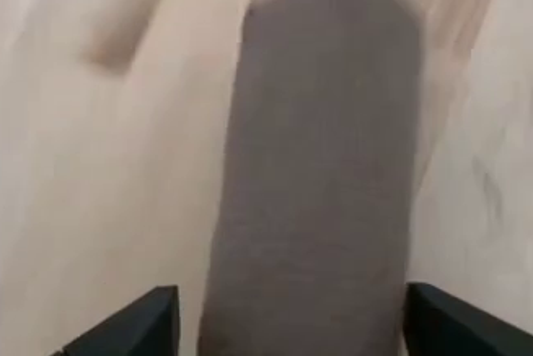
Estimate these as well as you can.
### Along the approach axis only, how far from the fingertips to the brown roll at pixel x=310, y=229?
Approximately 0.012 metres.

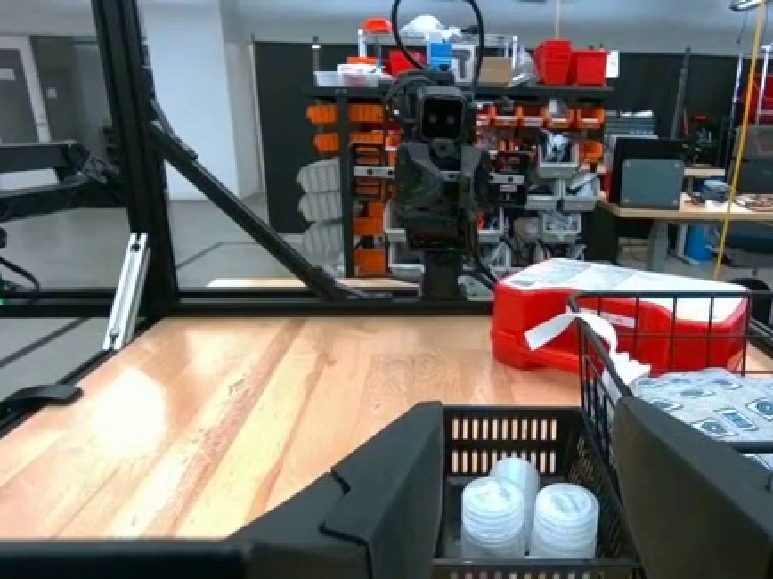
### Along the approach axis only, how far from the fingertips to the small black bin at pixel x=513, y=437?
Approximately 0.273 metres.

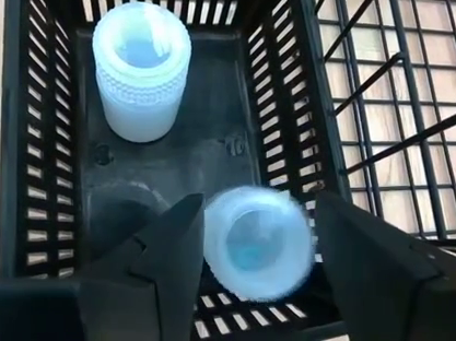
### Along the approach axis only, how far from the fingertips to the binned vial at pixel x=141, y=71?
Approximately 0.020 metres.

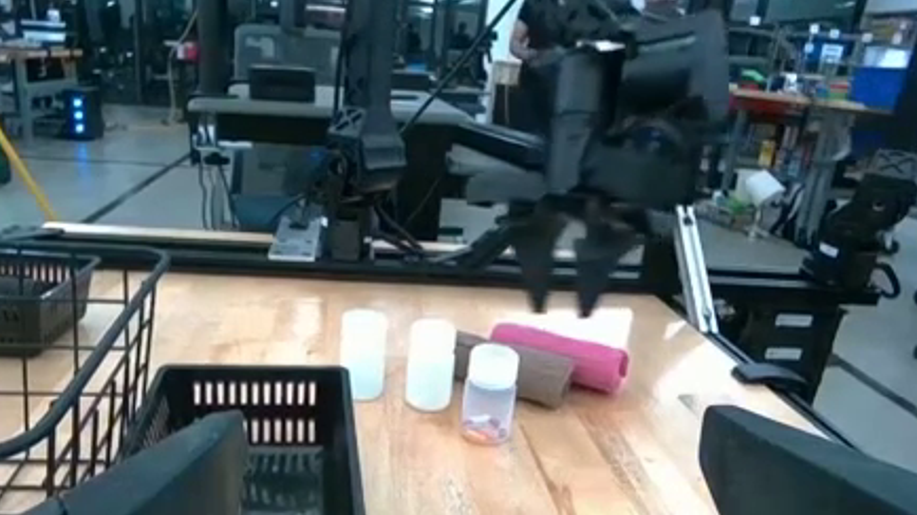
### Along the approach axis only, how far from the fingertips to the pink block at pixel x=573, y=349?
Approximately 0.398 metres.

